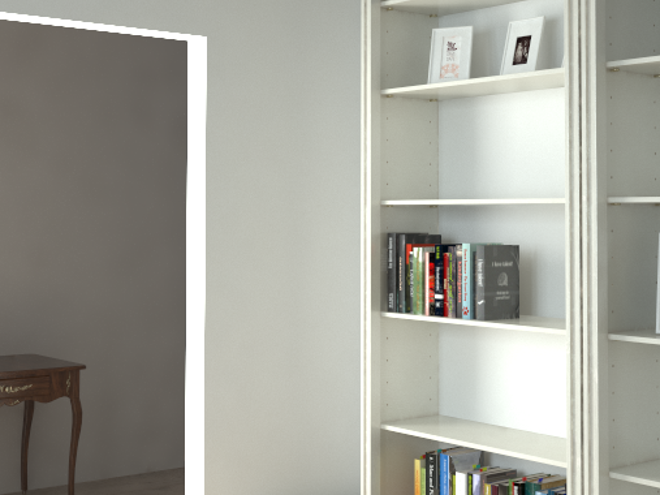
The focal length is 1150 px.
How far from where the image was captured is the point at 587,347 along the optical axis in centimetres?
355

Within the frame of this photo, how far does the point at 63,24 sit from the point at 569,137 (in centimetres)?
176

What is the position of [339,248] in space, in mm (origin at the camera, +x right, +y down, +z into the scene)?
(35, 1, 4715)

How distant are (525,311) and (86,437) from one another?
2.59m

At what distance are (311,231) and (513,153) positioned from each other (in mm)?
874

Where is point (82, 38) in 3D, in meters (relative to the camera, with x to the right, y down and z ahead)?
(-1.25, -1.06, 5.71)

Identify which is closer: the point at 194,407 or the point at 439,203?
the point at 439,203

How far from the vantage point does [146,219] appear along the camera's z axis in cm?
600

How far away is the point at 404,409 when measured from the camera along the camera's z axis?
4.41 metres

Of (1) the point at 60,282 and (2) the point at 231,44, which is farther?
(1) the point at 60,282

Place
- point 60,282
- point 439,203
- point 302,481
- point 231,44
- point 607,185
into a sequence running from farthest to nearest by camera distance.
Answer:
1. point 60,282
2. point 302,481
3. point 231,44
4. point 439,203
5. point 607,185

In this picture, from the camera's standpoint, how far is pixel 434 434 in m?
4.11

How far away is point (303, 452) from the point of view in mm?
4613

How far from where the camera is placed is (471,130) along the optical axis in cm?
438

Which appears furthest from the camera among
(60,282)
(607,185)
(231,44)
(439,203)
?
(60,282)

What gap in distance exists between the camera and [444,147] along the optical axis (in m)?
4.49

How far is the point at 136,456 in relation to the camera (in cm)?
599

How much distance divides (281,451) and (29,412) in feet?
5.24

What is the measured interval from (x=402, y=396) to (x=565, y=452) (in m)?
0.75

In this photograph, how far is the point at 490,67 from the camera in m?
4.31

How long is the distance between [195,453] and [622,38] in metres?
2.11

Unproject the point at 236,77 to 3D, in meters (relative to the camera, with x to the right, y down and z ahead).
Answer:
(-0.36, -0.65, 4.35)
